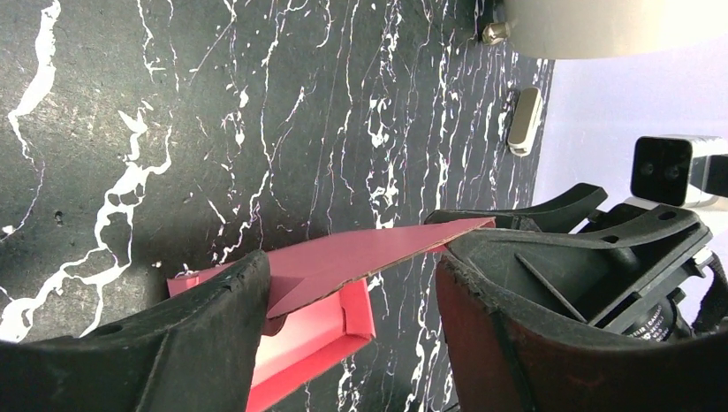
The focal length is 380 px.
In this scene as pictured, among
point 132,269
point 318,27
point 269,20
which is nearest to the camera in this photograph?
point 132,269

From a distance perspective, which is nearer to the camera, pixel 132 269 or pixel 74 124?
pixel 74 124

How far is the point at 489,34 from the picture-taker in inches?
17.76

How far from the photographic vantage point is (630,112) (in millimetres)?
703

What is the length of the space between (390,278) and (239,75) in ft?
0.76

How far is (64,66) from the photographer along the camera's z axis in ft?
0.50

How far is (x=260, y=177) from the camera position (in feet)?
0.77

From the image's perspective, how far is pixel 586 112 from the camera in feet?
2.44

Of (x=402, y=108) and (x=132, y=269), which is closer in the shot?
(x=132, y=269)

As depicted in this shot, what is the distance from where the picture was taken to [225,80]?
0.21 meters

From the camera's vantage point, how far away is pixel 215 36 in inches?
7.90

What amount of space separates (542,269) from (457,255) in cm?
4.9

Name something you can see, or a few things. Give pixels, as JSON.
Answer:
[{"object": "slanting lid", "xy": [369, 251]}]

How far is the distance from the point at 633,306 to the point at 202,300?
0.21 metres

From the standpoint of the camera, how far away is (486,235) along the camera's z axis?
19.4 centimetres

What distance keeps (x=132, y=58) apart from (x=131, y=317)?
0.14 meters

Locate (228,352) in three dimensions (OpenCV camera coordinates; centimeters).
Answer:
(-3.5, 3.8, 9.8)

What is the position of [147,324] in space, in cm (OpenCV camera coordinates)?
(-4.3, 2.3, 7.4)
